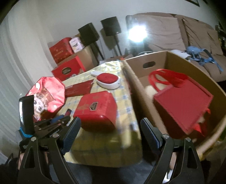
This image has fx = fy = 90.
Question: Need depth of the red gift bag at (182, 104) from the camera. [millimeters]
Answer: 113 mm

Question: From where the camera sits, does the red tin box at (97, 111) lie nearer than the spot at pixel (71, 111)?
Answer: yes

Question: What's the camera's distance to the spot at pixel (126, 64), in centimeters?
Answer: 31 cm

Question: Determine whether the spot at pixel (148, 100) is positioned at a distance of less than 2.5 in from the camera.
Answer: no

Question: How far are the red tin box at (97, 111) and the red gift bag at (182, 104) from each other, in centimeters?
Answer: 15 cm

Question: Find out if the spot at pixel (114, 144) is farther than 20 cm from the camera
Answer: no

